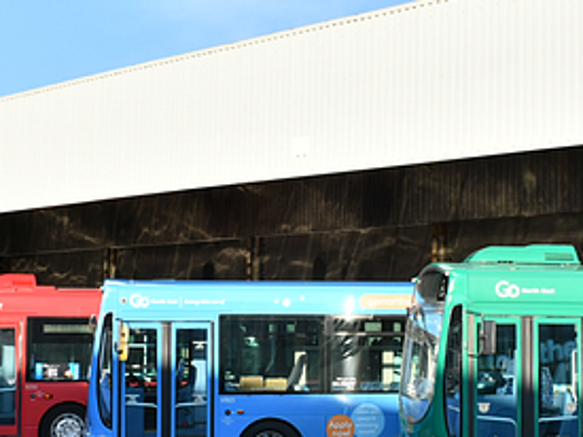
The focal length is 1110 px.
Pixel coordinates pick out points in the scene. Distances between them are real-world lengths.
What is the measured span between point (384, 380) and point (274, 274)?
13599 millimetres

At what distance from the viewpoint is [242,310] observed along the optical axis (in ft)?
53.6

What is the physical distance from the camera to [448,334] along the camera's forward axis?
12.8m

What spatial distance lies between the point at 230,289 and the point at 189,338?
0.95 m

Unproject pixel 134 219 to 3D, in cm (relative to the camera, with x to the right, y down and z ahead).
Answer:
(-469, 5, 3340)

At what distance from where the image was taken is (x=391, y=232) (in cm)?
2668

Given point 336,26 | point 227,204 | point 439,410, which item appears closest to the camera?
point 439,410

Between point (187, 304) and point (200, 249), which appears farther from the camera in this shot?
point (200, 249)

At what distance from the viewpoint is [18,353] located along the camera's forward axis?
20178mm

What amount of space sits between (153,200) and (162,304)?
16.3 metres

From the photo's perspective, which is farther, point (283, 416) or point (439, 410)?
point (283, 416)

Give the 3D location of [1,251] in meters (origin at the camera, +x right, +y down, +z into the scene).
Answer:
(-10.28, 1.18, 39.50)

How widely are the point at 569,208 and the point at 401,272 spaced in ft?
16.6

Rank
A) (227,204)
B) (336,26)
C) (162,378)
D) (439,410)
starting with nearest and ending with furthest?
(439,410) < (162,378) < (336,26) < (227,204)

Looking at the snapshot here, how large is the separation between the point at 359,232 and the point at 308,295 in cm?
1093

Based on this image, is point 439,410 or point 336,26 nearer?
point 439,410

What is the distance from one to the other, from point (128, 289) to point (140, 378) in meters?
1.35

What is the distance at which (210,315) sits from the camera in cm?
1630

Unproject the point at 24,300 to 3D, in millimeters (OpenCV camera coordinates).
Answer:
(-4861, 1495, 20268)

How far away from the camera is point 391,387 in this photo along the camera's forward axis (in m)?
16.2

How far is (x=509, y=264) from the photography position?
13354 mm

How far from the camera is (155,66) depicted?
26976 millimetres

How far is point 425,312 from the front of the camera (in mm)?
13498
